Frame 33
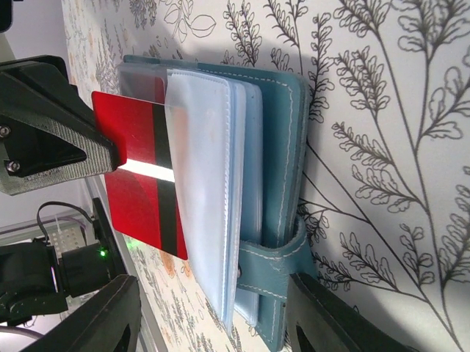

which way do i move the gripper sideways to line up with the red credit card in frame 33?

Left.

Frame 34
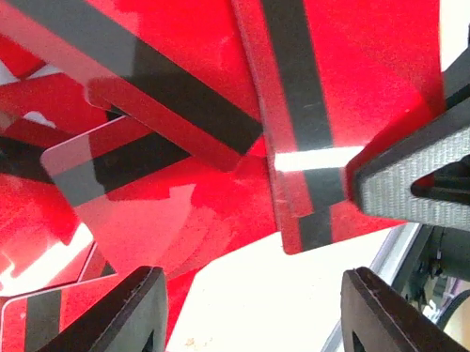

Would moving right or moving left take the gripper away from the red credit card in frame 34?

Left.

